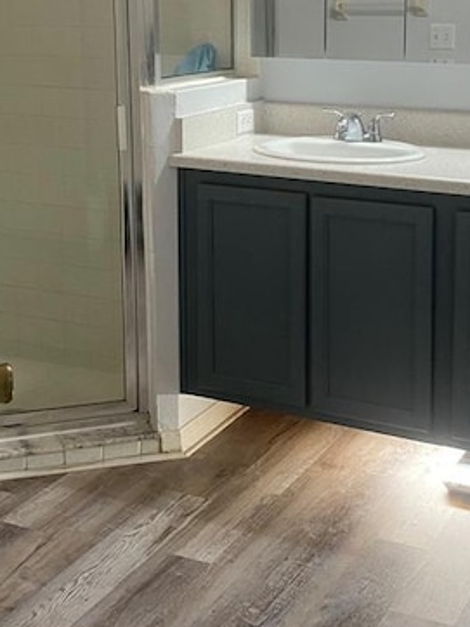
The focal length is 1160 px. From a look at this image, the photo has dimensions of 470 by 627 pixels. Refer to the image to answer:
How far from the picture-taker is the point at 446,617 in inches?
102

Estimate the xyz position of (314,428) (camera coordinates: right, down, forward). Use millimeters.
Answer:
(244, 344, 3608)

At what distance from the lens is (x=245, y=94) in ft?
11.8

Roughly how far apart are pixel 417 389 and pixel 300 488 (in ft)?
1.37

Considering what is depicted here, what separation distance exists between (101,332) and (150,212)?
1.50ft

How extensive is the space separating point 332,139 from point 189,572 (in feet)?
4.51

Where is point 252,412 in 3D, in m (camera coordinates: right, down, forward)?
(0.06, 0.31, 3.74)

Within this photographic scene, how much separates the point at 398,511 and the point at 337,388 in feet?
1.21

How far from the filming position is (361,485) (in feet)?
10.6

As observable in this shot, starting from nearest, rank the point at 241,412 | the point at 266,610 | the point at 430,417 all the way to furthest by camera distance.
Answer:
the point at 266,610, the point at 430,417, the point at 241,412

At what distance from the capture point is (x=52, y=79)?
3.39 m

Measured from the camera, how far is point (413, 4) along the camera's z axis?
3.28 metres

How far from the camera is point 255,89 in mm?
3644

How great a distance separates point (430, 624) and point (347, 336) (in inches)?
33.4

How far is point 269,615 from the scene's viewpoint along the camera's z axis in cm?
261

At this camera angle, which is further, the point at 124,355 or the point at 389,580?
the point at 124,355

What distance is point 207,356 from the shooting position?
341 cm

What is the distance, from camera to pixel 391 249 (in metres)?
3.03

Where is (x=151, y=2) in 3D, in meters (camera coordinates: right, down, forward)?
(-0.24, -0.88, 3.23)

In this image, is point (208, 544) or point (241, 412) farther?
point (241, 412)

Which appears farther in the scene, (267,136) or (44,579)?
(267,136)

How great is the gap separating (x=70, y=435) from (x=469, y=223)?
131cm

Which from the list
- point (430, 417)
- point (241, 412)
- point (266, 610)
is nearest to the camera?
point (266, 610)
